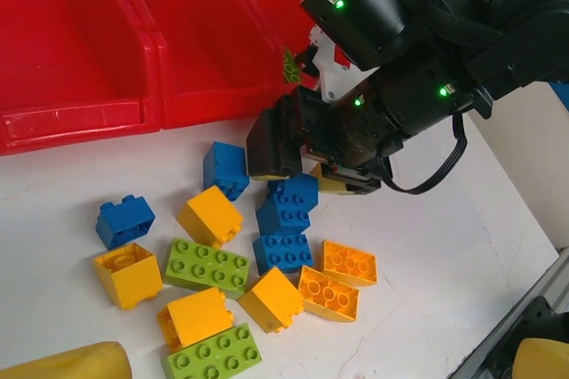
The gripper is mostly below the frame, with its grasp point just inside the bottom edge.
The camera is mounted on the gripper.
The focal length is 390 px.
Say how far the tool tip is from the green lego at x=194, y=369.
About 19.7 centimeters straight-line.
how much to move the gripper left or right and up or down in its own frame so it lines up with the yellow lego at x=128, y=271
It's 12.7 centimeters left and 7.1 centimeters down.
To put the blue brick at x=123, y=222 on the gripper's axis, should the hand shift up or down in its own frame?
You'd move down.
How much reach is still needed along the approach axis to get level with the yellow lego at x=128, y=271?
It's 14.5 centimeters.
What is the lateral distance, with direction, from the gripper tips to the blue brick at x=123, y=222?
About 13.5 centimeters left.
